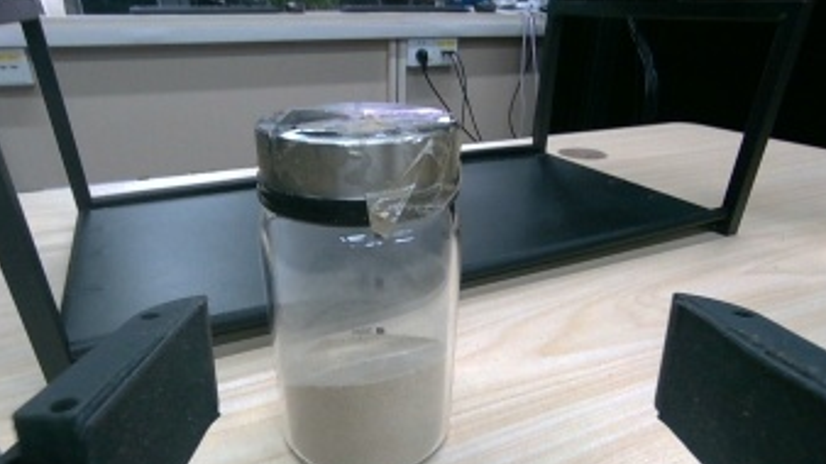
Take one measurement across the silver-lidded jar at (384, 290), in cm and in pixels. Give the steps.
True size ≈ 5.1 cm
Endpoints: (272, 295), (457, 287)
Size in the image = √((457 - 272)² + (295 - 287)²) = 185 px
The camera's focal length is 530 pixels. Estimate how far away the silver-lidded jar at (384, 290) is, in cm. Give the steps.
Depth = focal length · true size / size in the image = 530 · 5.1 / 185 = 14.6 cm
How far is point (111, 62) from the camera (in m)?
1.362
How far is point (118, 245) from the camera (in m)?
0.307
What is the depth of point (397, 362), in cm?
14.6
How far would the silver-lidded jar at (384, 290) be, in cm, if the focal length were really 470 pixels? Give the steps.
Depth = focal length · true size / size in the image = 470 · 5.1 / 185 = 13.0 cm
